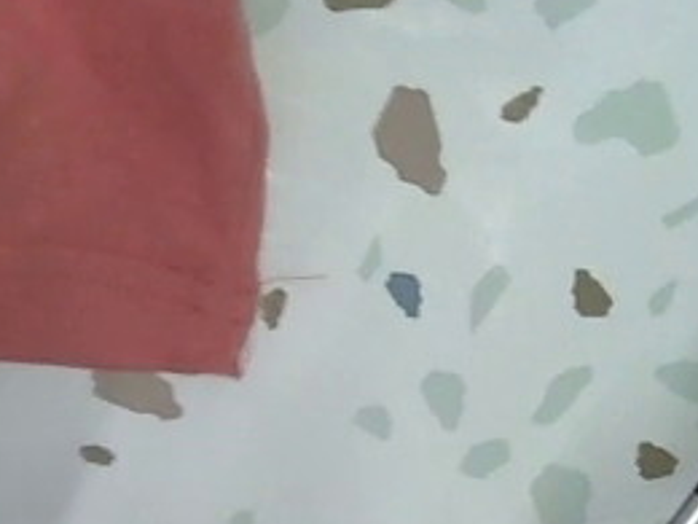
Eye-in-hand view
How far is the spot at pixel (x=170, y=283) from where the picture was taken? 20.9 centimetres
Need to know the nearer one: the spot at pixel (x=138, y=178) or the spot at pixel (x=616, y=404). the spot at pixel (x=138, y=178)
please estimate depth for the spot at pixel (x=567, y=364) 24.0 centimetres
